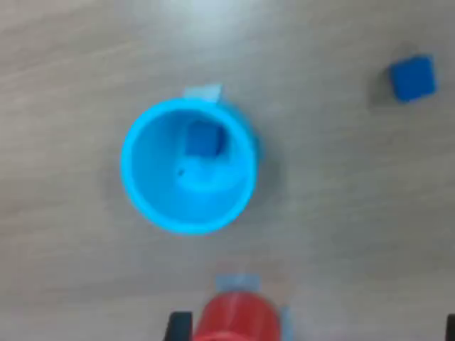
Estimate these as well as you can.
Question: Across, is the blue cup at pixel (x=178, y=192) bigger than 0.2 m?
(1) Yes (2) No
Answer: 2

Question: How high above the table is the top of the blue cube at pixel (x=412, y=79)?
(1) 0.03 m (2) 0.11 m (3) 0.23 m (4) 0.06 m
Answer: 1

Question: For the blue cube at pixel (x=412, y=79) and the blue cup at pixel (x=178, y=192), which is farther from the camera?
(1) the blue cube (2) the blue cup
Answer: 2

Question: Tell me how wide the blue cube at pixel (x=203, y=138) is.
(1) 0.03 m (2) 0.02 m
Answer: 1

